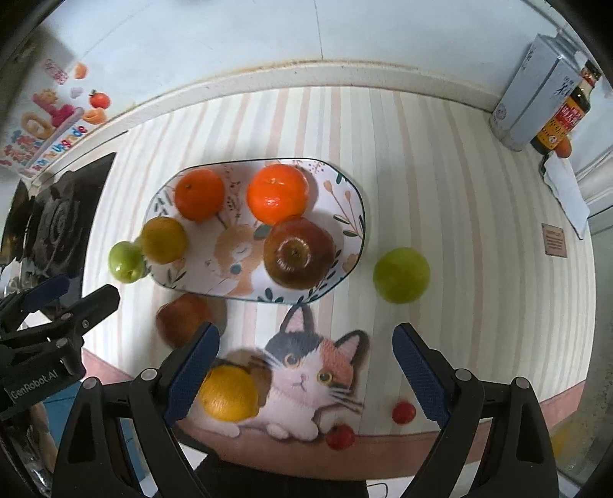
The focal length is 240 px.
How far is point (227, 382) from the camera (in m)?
0.193
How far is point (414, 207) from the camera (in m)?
0.251
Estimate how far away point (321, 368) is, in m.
0.234
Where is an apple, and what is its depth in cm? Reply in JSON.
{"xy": [299, 253], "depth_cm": 19.1}
